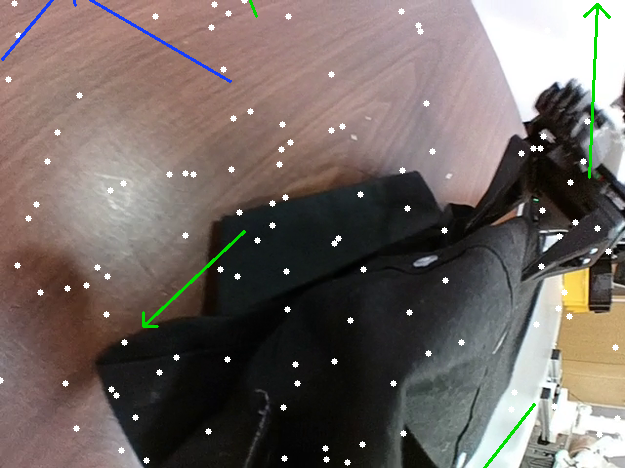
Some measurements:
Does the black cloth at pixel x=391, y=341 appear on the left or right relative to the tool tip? Right
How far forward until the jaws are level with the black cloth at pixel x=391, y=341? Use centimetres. About 0.8 centimetres
